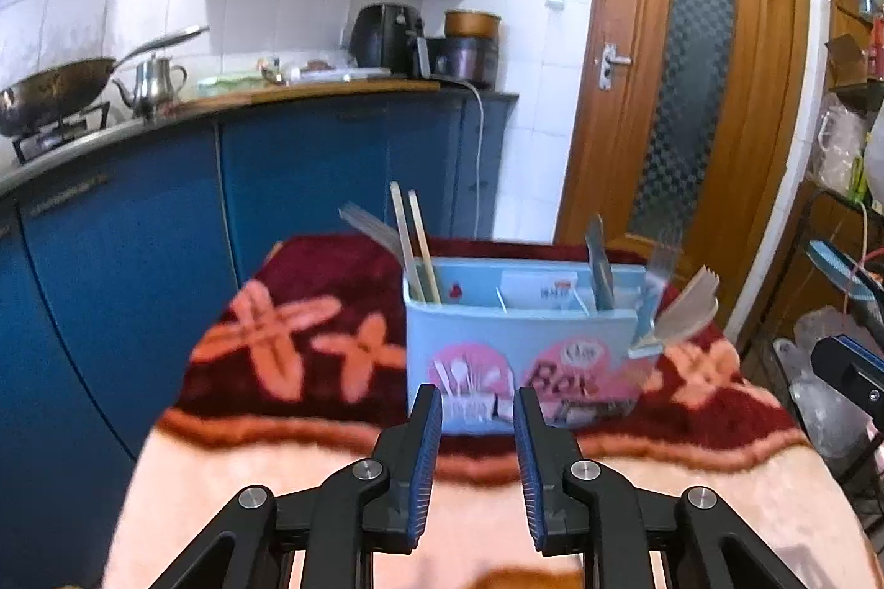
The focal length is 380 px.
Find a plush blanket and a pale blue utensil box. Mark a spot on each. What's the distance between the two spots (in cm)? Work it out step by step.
Plush blanket: at (294, 383), depth: about 28.2 cm
Pale blue utensil box: at (477, 347), depth: about 22.6 cm
Gap in the image plane: about 15.5 cm
Depth gap = 28.2 - 22.6 = 5.6 cm
Distance = sqrt(gap in the image plane^2 + depth gap^2) = sqrt(15.5^2 + 5.6^2) = 16.5 cm
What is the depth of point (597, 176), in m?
1.377
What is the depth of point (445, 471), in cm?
23.5
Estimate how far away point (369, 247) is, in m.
0.494
